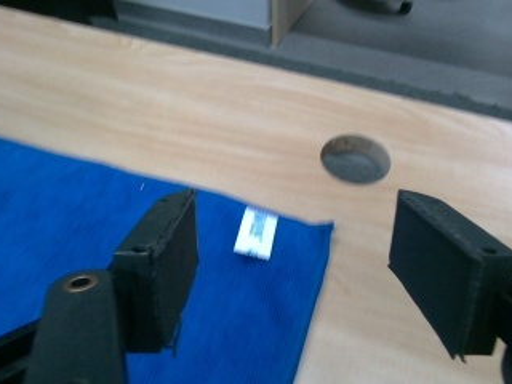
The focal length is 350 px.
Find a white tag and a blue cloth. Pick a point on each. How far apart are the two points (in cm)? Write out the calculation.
White tag: at (260, 221), depth ≈ 20.9 cm
Blue cloth: at (32, 212), depth ≈ 22.5 cm
Difference across the image ≈ 14.8 cm
Depth difference = 22.5 - 20.9 = 1.6 cm
Straight-line distance = sqrt(difference across the image^2 + depth difference^2) = sqrt(14.8^2 + 1.6^2) = 14.9 cm
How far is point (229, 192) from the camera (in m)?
0.232
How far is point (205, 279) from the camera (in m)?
0.192
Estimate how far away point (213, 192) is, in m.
0.231
